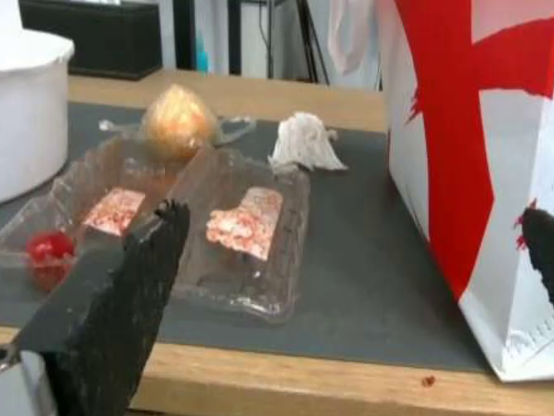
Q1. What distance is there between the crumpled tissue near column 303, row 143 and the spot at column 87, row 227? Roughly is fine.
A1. approx. 28 centimeters

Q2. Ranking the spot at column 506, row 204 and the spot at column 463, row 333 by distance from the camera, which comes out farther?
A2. the spot at column 463, row 333

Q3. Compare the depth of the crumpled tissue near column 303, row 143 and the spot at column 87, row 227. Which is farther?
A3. the crumpled tissue near column 303, row 143

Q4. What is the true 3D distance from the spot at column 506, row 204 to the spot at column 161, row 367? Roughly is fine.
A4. approx. 23 centimeters

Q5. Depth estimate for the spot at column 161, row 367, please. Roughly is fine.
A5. approx. 27 centimeters

